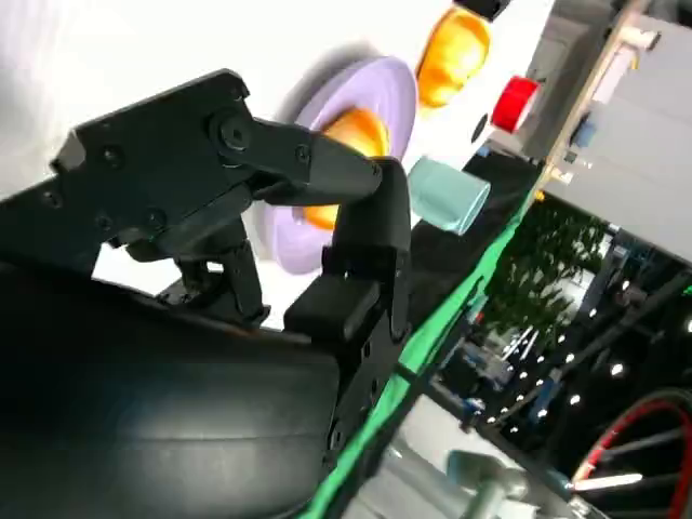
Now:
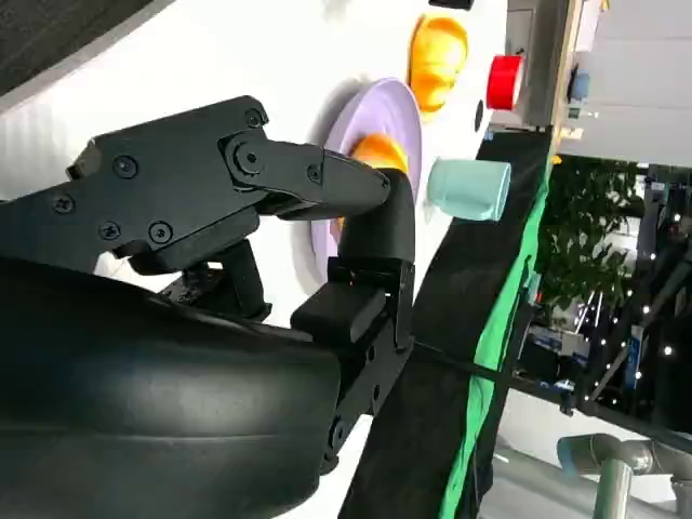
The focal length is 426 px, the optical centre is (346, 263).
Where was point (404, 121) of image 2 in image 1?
[399, 107]
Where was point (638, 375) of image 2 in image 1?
[542, 413]
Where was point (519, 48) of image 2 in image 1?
[542, 77]
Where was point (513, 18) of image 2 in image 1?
[544, 46]
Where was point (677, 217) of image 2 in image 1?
[626, 284]
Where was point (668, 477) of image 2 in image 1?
[534, 509]
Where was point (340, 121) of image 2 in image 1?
[327, 87]
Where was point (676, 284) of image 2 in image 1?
[603, 344]
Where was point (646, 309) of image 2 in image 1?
[570, 357]
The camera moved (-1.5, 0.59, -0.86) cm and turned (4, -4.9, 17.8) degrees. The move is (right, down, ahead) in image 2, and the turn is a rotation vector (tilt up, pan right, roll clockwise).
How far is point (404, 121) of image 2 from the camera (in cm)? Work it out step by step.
Match in image 1: (399, 107)
Lens distortion: small
With the camera's turn undone = (399, 107) rotated by (-4, 4.9, -17.8) degrees = (389, 124)
Parallax in x = 389 − 404 = -15 px
Pixels from centre = 389 − 346 = 43 px
Depth = (focal length × move right − pixels from centre × move ahead) / parallax = (426 × (-1.5) − 43 × (-0.86)) / (-15) = (-639 − (-36.98)) / (-15) = -602.02 / (-15) = 40.1 cm
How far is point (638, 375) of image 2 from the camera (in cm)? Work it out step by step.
Match in image 1: (542, 413)
Lens distortion: small
With the camera's turn undone = (542, 413) rotated by (-4, 4.9, -17.8) degrees = (638, 376)
Parallax in y = 376 − 375 = 1 px, too small to triangulate
Estimated depth ≈ 457.7 cm
